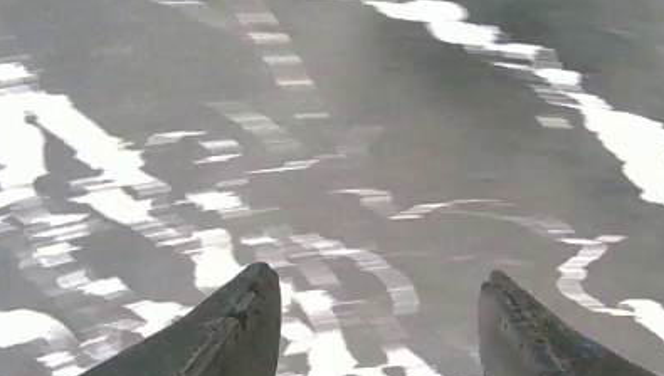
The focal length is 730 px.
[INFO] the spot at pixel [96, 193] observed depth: 24.6 cm
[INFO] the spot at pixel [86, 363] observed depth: 28.8 cm
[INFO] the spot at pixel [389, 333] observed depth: 23.2 cm
